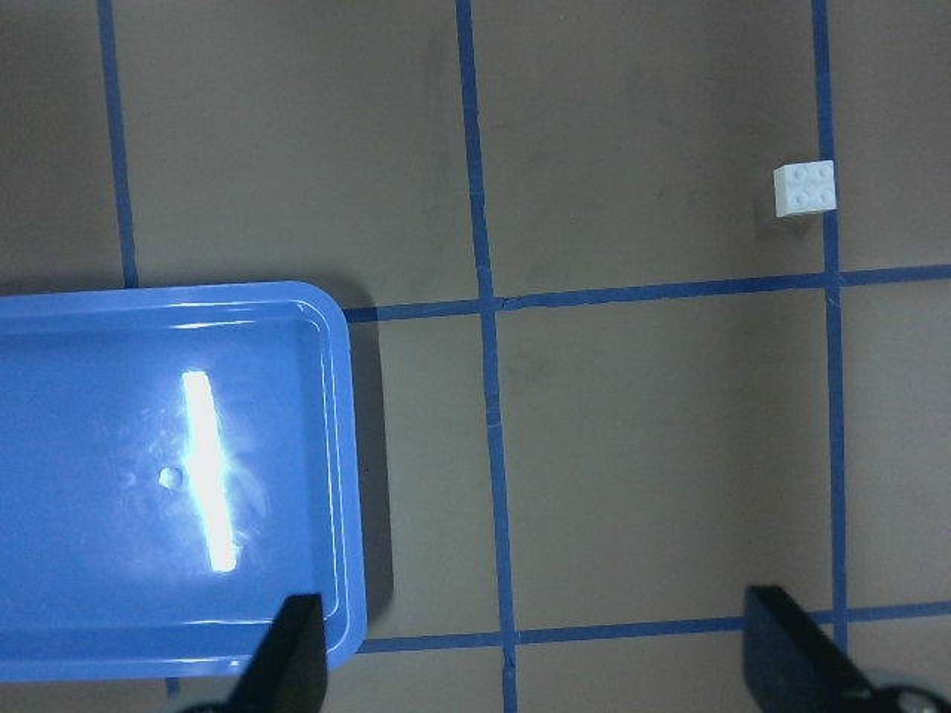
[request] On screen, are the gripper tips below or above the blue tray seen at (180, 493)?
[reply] In the image, the gripper tips are below the blue tray seen at (180, 493).
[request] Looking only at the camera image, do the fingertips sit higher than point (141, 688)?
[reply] Yes.
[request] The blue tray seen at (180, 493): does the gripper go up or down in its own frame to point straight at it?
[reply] You'd move down.
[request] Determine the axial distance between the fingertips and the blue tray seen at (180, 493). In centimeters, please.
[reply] 32.1 cm ahead.
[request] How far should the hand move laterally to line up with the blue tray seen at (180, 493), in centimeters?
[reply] Best guess: 22.3 cm to the left.
